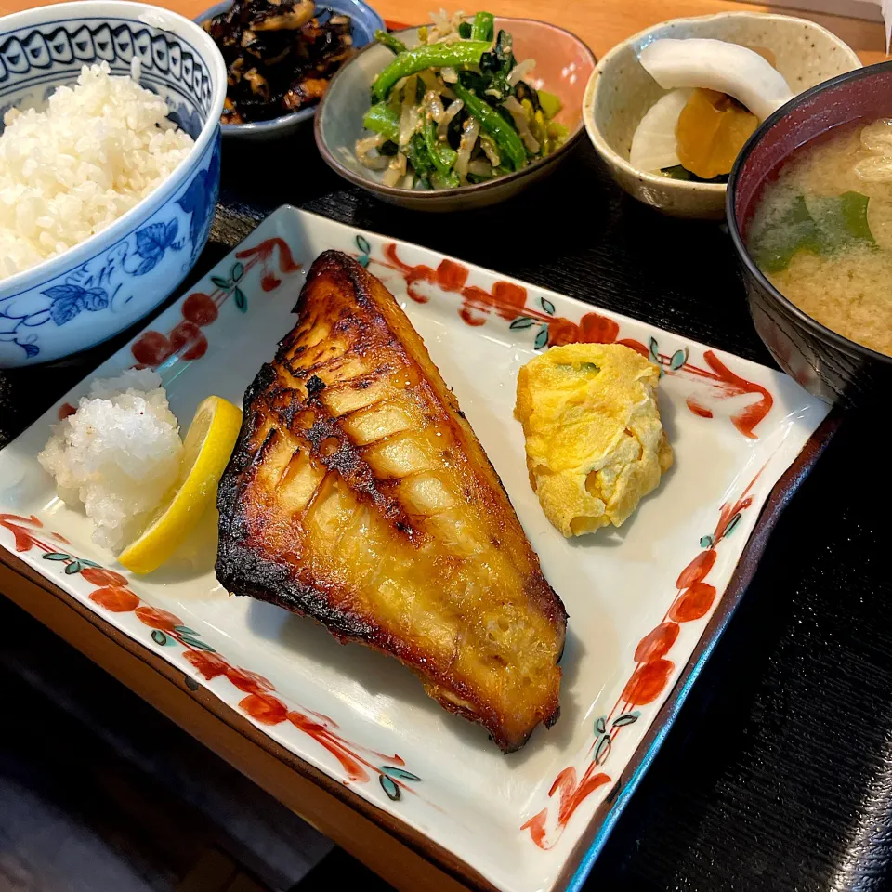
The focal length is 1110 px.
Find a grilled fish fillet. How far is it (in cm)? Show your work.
Position in the image: (387, 511)
Edges: (287, 336), (521, 741)
Size in the image = √((521 - 287)² + (741 - 336)²) = 468 px
Real size ≈ 14.3 cm
Distance = focal length × real size / size in the image = 1110 × 14.3 / 468 = 33.9 cm
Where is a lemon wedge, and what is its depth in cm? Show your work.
Position in the image: (189, 484)
Edges: (142, 571), (231, 404)
Size in the image = √((231 - 142)² + (571 - 404)²) = 189 px
Real size ≈ 6.3 cm
Distance = focal length × real size / size in the image = 1110 × 6.3 / 189 = 37.0 cm
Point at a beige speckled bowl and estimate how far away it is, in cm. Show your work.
Position in the image: (638, 93)
Edges: (596, 149), (819, 26)
Size in the image = √((819 - 596)² + (149 - 26)²) = 255 px
Real size ≈ 9.7 cm
Distance = focal length × real size / size in the image = 1110 × 9.7 / 255 = 42.2 cm
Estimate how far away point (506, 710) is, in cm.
31.1
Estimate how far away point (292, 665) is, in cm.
34.8
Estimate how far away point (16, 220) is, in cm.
39.2
